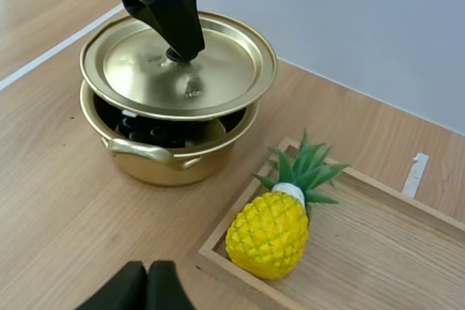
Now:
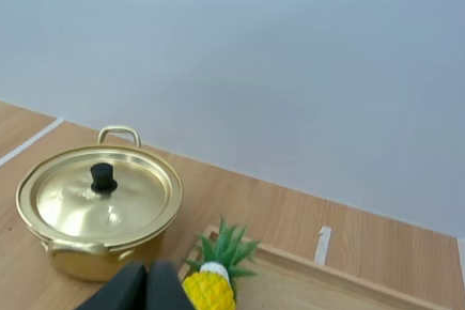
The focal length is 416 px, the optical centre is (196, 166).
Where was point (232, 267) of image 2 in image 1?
[310, 191]
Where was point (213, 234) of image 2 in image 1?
[290, 149]
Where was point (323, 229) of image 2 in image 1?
[418, 156]
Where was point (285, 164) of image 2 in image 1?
[386, 74]
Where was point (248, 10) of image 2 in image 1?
out of view
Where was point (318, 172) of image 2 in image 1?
[424, 88]
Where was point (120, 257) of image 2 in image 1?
[185, 164]
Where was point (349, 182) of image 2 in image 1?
[462, 104]
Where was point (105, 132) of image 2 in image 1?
hidden
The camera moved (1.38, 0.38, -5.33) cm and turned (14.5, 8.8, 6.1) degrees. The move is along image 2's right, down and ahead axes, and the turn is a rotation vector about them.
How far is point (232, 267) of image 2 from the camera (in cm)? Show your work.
In image 1: (310, 191)
Lens distortion: small
Corrected for the turn = (310, 191) rotated by (-14.5, -8.8, -6.1) degrees = (255, 289)
Parallax in x = 255 - 232 = 23 px
Pixels from centre = 255 - 196 = 59 px
Depth = (focal length × move right - pixels from centre × move ahead) / parallax = (416 × 1.38 - 59 × (-5.33)) / 23 = (574.08 - (-314.47)) / 23 = 888.55 / 23 = 38.6 cm
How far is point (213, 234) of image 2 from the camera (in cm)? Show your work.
In image 1: (290, 149)
Lens distortion: small
Corrected for the turn = (290, 149) rotated by (-14.5, -8.8, -6.1) degrees = (229, 248)
Parallax in x = 229 - 213 = 16 px
Pixels from centre = 229 - 196 = 33 px
Depth = (focal length × move right - pixels from centre × move ahead) / parallax = (416 × 1.38 - 33 × (-5.33)) / 16 = (574.08 - (-175.89)) / 16 = 749.97 / 16 = 46.9 cm
